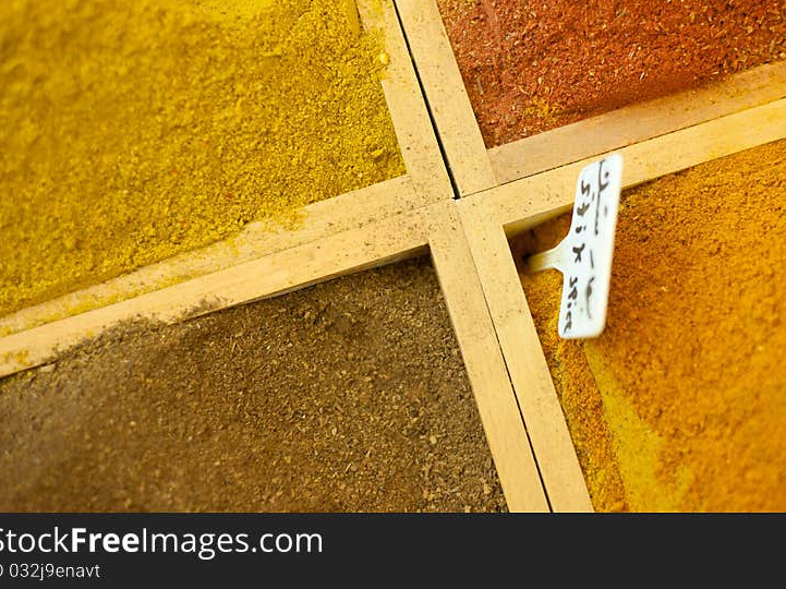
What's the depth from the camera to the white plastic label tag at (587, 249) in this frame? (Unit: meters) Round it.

0.39 m.

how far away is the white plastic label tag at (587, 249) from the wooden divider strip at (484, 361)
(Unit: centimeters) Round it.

7 cm.

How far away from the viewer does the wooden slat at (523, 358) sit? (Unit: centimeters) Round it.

41 cm.

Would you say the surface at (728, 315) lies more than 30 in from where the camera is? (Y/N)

N.

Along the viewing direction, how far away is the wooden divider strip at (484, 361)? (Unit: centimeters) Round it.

41 cm.

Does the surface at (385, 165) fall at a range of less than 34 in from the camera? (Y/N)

Y.

